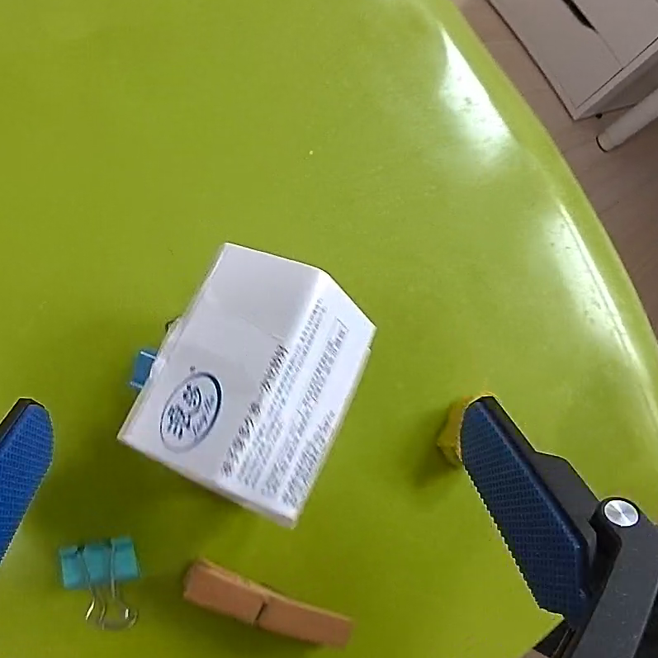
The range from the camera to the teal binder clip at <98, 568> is 13.6 cm.
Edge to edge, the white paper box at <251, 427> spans 5.7 cm.
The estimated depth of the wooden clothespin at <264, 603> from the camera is 13.9 cm.
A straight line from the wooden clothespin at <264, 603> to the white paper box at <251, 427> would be 7.3 cm long.
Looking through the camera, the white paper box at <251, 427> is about 11.9 cm away.
